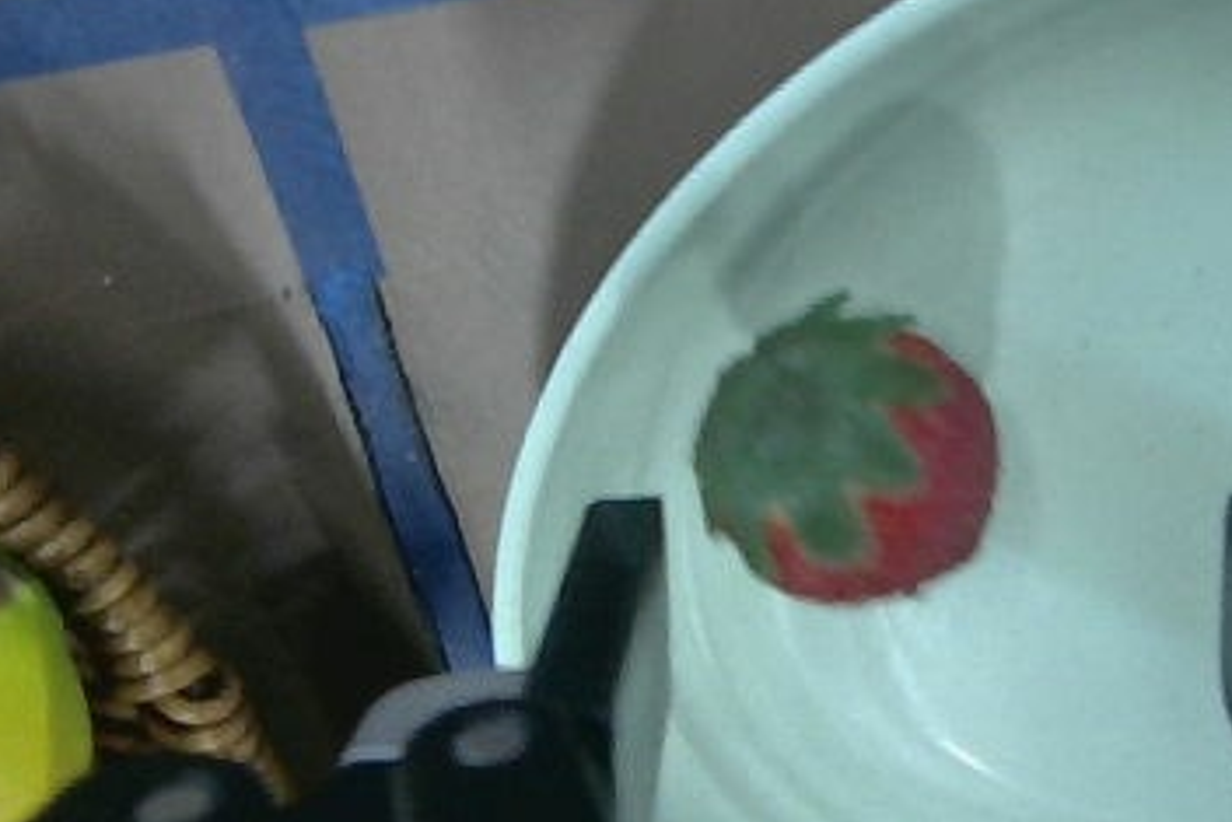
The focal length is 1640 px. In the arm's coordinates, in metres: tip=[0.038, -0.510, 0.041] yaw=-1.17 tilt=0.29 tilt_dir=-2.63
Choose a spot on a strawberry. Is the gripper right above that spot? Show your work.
Strawberry: at (848, 445)
Going straight down, the gripper lands at: (940, 489)
Gap right in the picture ≈ -0.010 m
Gap up in the picture ≈ 0.005 m
Picture right, in the arm's axes = (cos(yaw), sin(yaw)) = (cos(-1.17), sin(-1.17)) = (0.390, -0.921)
Picture up, in the arm's axes = (-sin(yaw), cos(yaw)) = (0.921, 0.390)
Move = gap right × picture right + gap up × picture up = -0.010 × (0.390, -0.921) + 0.005 × (0.921, 0.390) = (0.001, 0.011) m
Goal = tip + move = (0.038, -0.510) + (0.001, 0.011) = (0.039, -0.499) m
Distance to move = √(0.001² + 0.011²) = 0.011 m
Lined up (within 0.02 m)? 0.011 < 0.02, so yes
